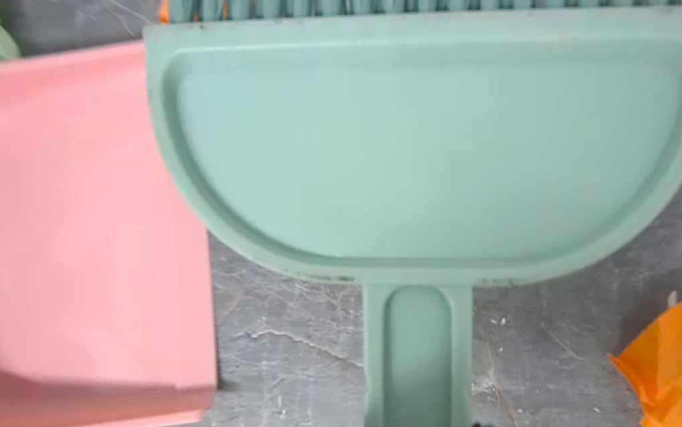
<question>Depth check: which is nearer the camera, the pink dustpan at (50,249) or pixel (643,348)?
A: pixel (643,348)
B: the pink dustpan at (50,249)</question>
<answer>A</answer>
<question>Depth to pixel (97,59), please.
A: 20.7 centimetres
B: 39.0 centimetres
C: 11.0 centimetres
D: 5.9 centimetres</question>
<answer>A</answer>
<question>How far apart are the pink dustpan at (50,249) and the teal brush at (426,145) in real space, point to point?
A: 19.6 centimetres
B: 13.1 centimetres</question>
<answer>A</answer>
